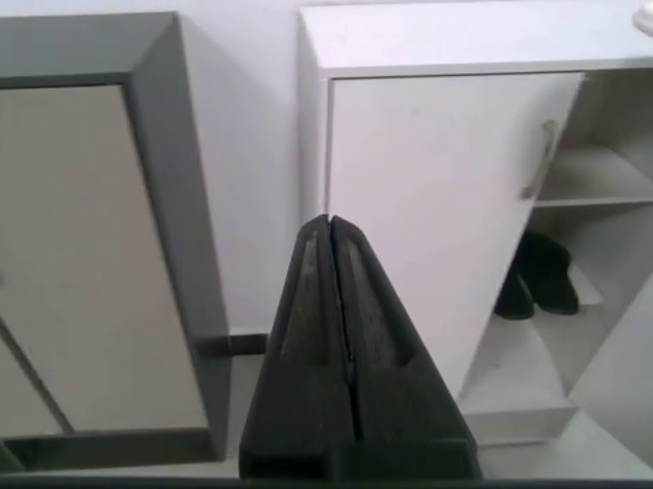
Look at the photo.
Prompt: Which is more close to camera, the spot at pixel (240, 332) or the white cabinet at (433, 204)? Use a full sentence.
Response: When the spot at pixel (240, 332) and the white cabinet at (433, 204) are compared by distance to the camera, the closer is the white cabinet at (433, 204).

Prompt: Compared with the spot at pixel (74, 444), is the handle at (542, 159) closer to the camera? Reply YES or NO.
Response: YES

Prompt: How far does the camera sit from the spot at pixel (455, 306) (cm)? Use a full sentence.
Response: The z-distance from the camera to the spot at pixel (455, 306) is 62.1 cm.

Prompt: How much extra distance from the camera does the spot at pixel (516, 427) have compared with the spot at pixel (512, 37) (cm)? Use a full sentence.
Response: The range offset of the spot at pixel (516, 427) beyond the spot at pixel (512, 37) is 42.5 cm.

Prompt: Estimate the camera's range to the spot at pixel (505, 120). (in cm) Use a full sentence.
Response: The distance between the camera and the spot at pixel (505, 120) comes out to 44.8 cm.

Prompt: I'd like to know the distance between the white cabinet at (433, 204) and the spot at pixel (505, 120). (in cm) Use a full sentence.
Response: The direct distance between the white cabinet at (433, 204) and the spot at pixel (505, 120) works out to 10.9 cm.

